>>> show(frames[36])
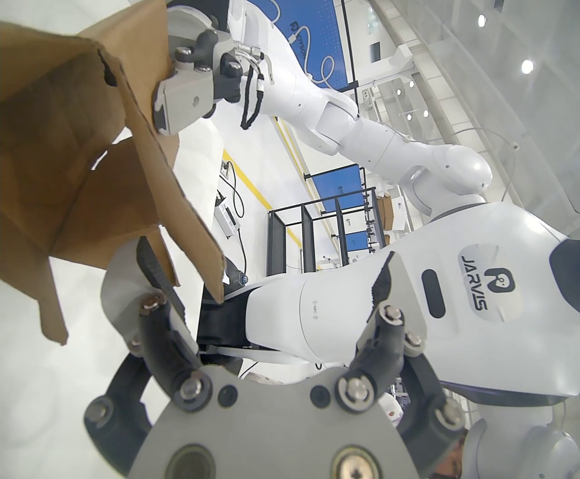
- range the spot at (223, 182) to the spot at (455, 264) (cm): 160.5
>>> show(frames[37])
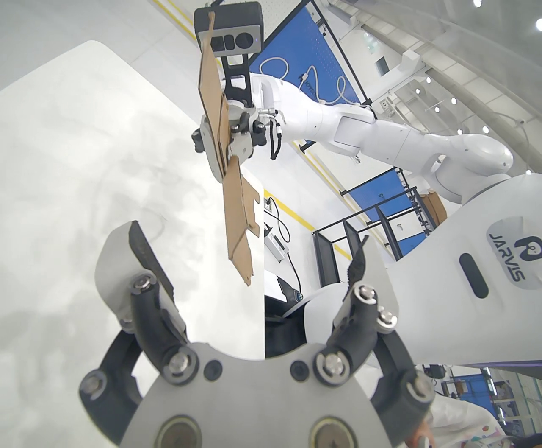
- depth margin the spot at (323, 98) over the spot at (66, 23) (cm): 170.9
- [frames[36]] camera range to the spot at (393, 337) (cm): 7.5
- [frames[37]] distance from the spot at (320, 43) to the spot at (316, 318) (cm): 302.1
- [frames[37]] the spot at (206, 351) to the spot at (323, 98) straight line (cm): 337.5
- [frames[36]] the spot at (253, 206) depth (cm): 208.3
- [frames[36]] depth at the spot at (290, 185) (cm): 320.9
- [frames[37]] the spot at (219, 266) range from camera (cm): 44.9
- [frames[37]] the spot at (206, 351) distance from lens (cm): 6.1
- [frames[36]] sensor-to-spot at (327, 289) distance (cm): 47.3
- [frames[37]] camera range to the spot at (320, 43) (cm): 228.2
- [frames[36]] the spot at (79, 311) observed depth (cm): 23.5
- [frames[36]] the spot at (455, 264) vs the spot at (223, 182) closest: spot at (455, 264)
